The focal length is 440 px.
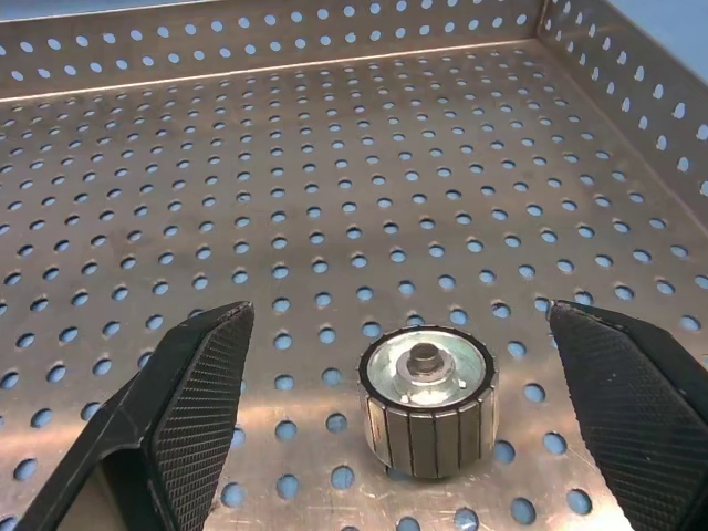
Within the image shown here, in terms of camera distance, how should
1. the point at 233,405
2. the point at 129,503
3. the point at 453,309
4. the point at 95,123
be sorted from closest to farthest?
the point at 129,503
the point at 233,405
the point at 453,309
the point at 95,123

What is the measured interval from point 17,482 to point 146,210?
0.13 meters

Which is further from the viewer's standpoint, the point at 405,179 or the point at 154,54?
the point at 154,54

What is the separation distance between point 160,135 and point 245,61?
0.268 feet

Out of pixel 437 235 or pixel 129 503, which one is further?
pixel 437 235

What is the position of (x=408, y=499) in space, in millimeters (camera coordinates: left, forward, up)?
(-19, 132, -71)

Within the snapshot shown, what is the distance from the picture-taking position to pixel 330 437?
0.479 feet

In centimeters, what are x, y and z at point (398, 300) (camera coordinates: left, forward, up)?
(-2.1, 18.1, -1.5)

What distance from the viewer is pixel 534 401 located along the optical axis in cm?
15.0

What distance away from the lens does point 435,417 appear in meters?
0.12

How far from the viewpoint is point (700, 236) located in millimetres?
193

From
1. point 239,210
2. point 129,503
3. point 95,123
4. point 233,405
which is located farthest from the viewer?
point 95,123

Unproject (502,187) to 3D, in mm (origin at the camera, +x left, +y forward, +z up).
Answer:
(-78, 220, 39)

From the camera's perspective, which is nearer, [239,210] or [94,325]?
[94,325]

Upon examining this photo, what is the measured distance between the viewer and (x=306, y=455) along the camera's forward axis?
14.3 cm

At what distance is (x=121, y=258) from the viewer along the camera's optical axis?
0.20 meters

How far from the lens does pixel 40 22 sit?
265 mm

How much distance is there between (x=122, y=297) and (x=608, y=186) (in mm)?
236

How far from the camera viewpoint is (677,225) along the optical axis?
0.20 metres

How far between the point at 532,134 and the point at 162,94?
0.768 feet

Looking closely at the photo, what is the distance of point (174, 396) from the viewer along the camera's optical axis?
0.06 m

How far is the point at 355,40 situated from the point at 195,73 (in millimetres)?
112

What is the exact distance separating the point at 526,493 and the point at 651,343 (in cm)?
8.1
